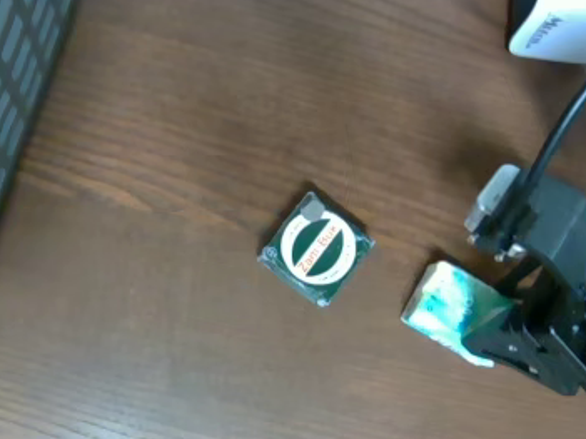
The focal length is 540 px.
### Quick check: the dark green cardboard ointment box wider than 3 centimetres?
Yes

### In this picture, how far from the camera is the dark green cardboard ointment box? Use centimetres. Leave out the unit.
40.4

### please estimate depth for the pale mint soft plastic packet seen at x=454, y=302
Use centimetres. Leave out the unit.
40.5

